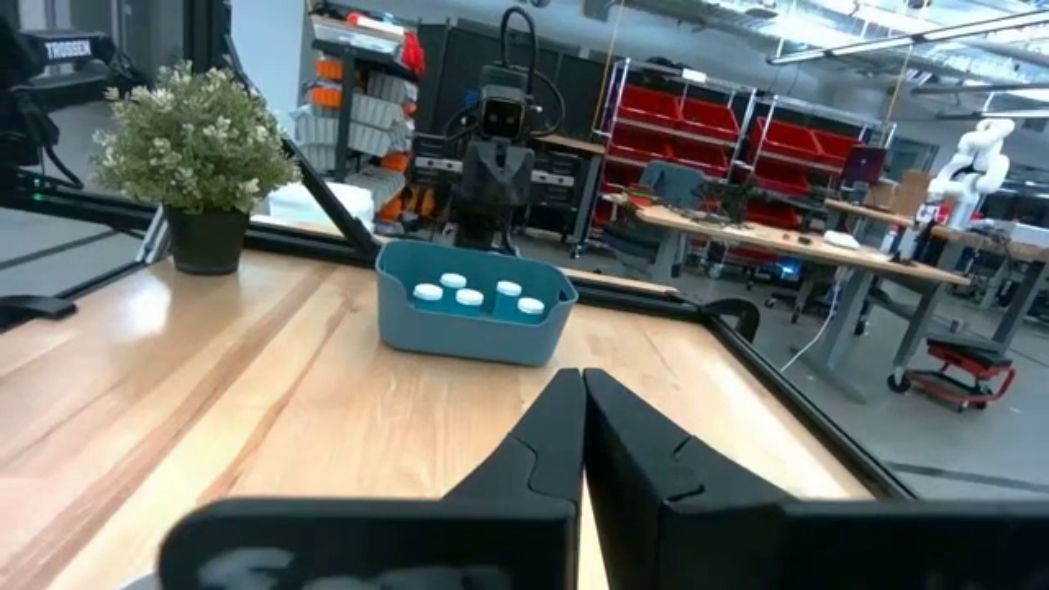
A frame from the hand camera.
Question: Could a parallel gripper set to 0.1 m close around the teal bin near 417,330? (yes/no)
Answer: no

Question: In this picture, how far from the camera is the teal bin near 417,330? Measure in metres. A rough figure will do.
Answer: 0.51 m

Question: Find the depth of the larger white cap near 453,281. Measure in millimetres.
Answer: 556 mm

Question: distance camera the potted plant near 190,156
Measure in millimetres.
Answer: 512 mm

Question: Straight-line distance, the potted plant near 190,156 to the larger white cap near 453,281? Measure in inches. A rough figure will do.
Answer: 11 in

